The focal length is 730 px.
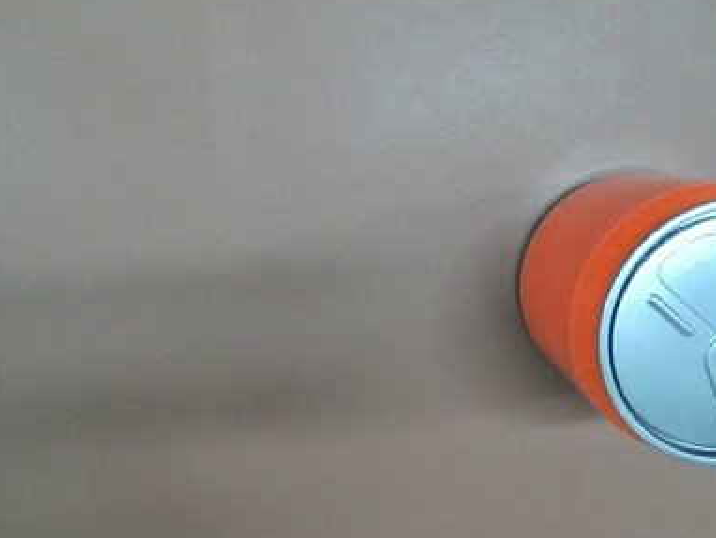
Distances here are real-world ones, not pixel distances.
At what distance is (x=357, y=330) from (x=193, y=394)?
15.8 centimetres

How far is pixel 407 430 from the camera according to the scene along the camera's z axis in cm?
64.8

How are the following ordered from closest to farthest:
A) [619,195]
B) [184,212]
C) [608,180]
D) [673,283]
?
[673,283], [619,195], [608,180], [184,212]

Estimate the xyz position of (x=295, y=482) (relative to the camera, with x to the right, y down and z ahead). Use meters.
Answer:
(-0.058, 0.198, 0.660)

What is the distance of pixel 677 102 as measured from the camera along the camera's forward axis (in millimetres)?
595

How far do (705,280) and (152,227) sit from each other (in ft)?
1.425

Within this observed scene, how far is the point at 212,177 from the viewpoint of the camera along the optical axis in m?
0.619

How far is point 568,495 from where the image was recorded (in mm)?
653

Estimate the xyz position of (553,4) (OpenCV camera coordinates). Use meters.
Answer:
(0.157, -0.210, 0.588)

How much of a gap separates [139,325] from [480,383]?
0.305 metres

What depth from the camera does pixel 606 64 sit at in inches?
23.35

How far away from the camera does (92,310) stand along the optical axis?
0.640 meters

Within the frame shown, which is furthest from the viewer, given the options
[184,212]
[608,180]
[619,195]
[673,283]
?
[184,212]

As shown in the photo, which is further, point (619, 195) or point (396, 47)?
point (396, 47)

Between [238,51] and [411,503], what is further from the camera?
[411,503]

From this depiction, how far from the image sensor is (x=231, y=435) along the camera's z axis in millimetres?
655

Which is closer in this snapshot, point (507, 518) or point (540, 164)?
point (540, 164)

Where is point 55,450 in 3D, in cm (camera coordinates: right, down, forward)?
(-27.7, 16.7, 66.3)

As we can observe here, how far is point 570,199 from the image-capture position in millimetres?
580

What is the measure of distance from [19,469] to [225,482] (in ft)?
0.627

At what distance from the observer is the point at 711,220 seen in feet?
1.342

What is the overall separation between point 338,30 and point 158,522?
1.532ft

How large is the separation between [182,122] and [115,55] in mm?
74
